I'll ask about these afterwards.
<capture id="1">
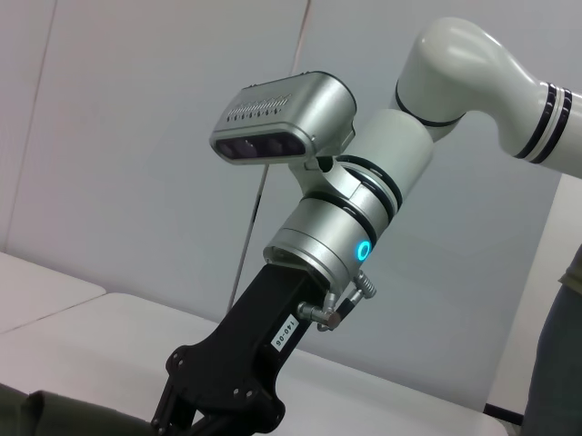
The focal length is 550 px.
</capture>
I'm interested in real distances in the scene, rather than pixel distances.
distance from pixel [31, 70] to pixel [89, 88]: 3.9 in
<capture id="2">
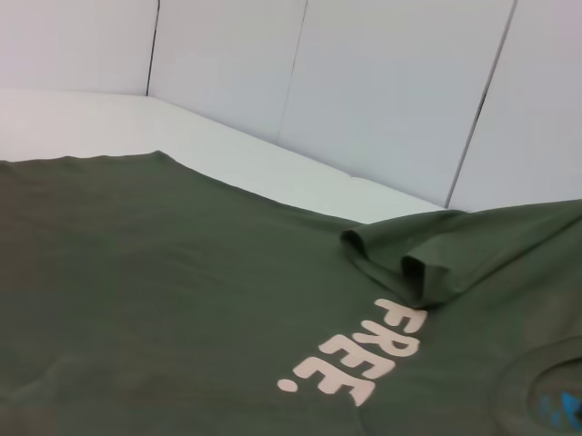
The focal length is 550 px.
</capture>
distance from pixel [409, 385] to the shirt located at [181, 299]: 7.3 in
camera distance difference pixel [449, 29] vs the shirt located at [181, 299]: 18.7 in
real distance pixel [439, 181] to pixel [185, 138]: 18.1 in
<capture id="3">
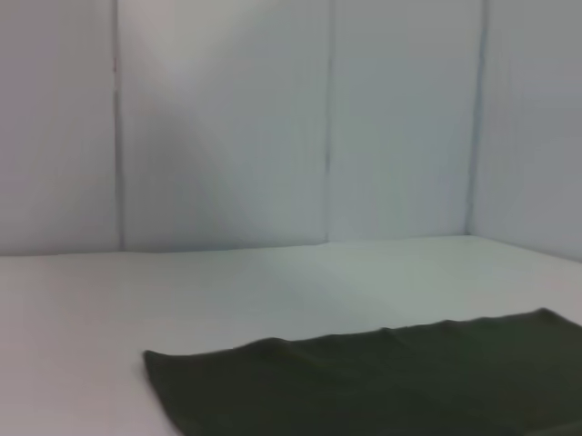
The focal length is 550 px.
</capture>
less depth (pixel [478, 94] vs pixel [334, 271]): pixel [334, 271]
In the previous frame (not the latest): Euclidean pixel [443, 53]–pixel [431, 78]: 1.7 in
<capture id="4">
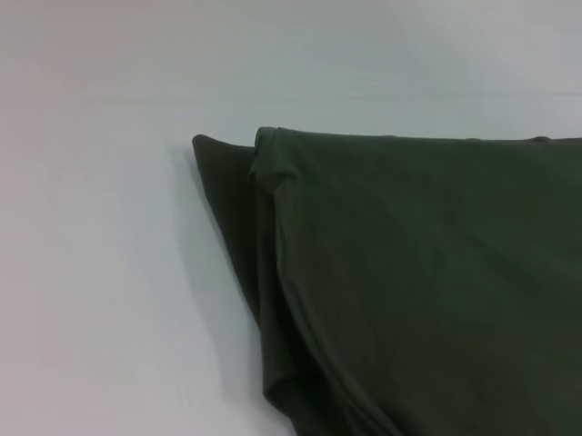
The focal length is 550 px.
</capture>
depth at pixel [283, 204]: 11.6 in
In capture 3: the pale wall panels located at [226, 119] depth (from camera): 37.6 in
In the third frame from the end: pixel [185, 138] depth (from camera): 39.8 in
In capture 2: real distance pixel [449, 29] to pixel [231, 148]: 16.7 in
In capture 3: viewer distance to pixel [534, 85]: 43.1 in
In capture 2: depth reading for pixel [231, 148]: 40.1 in
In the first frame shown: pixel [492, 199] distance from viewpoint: 29.7 in
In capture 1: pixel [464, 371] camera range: 30.6 in
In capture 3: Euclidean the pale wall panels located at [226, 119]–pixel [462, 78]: 21.3 in
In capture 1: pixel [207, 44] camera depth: 31.6 in
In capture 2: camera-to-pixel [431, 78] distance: 37.3 in
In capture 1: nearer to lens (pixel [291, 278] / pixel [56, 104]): pixel [291, 278]
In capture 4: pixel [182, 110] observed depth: 13.7 in
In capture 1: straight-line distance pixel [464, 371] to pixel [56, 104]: 28.2 in
